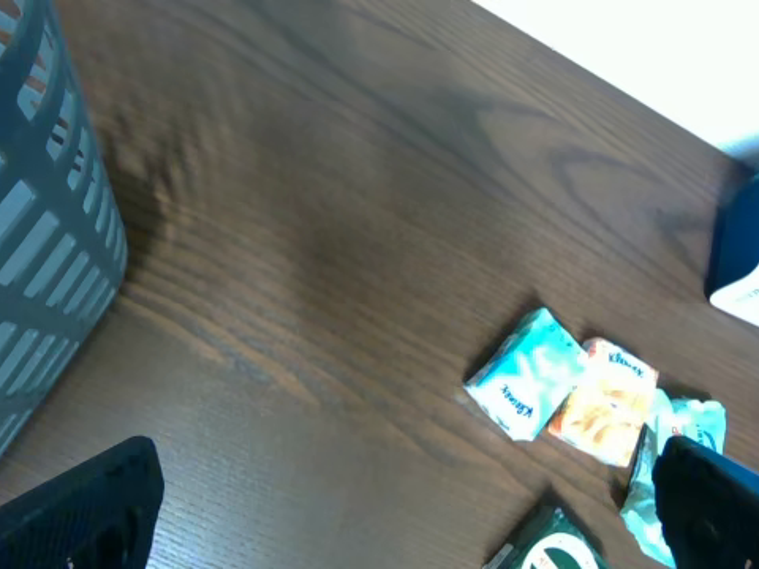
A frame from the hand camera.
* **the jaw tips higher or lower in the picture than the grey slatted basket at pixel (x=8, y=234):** lower
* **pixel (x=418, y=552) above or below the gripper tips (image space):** below
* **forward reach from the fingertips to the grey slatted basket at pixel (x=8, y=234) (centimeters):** 7.8
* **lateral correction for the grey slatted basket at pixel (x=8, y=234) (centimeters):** left by 12.2
